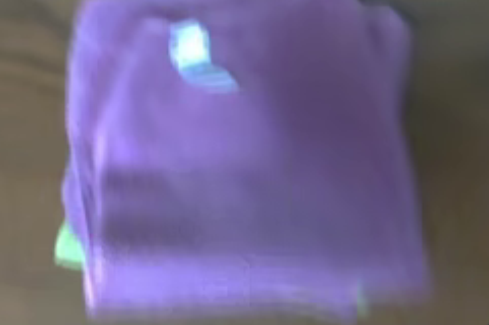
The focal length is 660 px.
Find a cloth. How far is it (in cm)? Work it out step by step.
Position in the image: (240, 206)
Edge pixels: (70, 156), (400, 130)
Span in pixels = √((400 − 70)² + (156 − 130)²) = 331 px
Actual span ≈ 15.0 cm
Distance from the camera = focal length × actual span / span in pixels = 660 × 15.0 / 331 = 29.9 cm
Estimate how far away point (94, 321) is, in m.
0.336
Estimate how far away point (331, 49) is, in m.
0.299
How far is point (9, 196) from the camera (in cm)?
36.2
